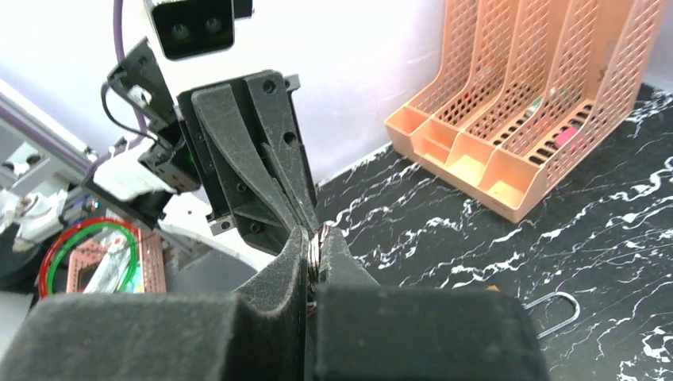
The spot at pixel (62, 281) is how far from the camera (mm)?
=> around 848 millimeters
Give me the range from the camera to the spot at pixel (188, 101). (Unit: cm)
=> around 19.5 centimeters
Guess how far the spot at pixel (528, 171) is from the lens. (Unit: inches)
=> around 22.3 inches
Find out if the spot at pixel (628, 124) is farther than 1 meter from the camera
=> no
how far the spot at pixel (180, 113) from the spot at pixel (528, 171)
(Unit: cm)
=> around 54.7 centimeters
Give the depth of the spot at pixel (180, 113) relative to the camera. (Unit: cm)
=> around 20.3 centimeters
